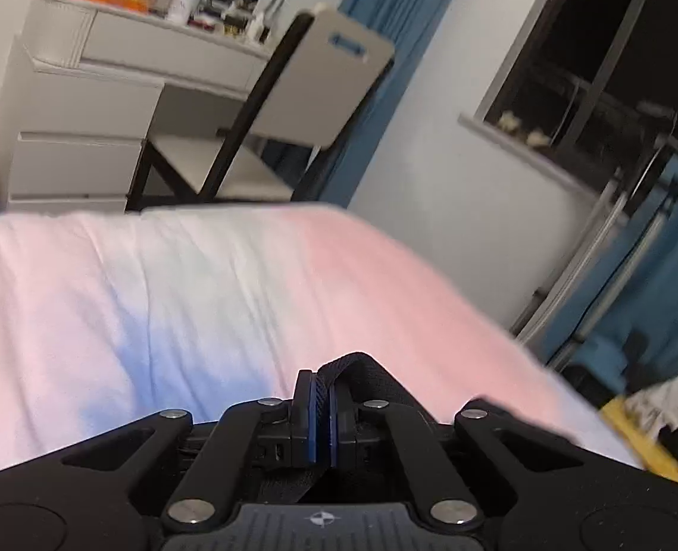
the white dresser at [90, 116] to the bed cover at [61, 306] dist ... 83.8 cm
camera depth of point [518, 223] ... 146.6 cm
more remote of the bed cover at [61, 306] and the white dresser at [90, 116] ... The white dresser
the chair at [269, 116] distance from point [518, 223] ... 94.4 cm
the chair at [269, 116] depth (from camera) ... 97.6 cm
est. distance point [153, 224] to point [518, 191] ... 135.0 cm
more remote of point [390, 162] and point [518, 191] ... Point [390, 162]
camera depth of point [509, 270] ... 149.6 cm
